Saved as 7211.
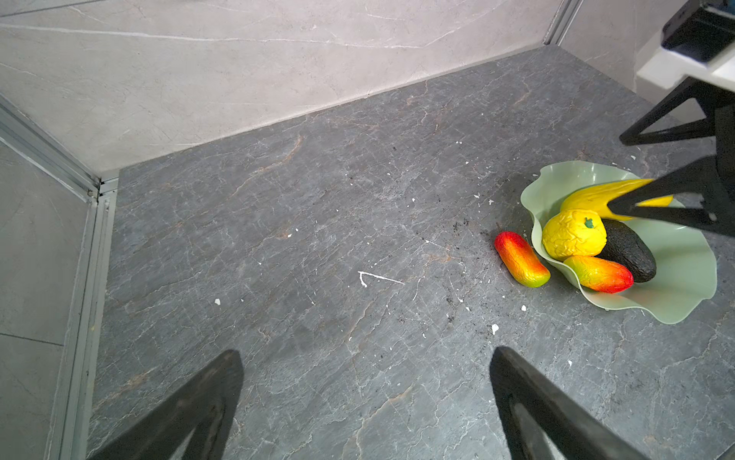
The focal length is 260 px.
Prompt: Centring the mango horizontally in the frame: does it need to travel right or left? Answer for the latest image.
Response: left

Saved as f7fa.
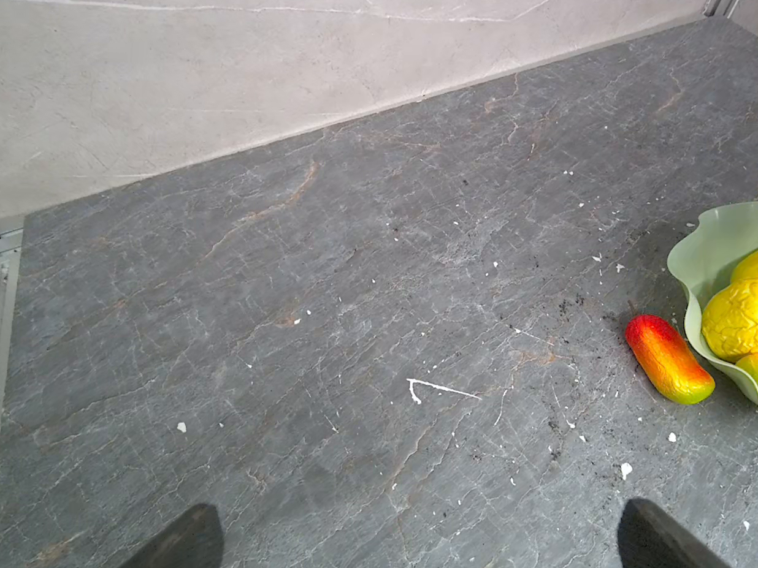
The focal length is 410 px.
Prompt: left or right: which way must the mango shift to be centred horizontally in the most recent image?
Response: left

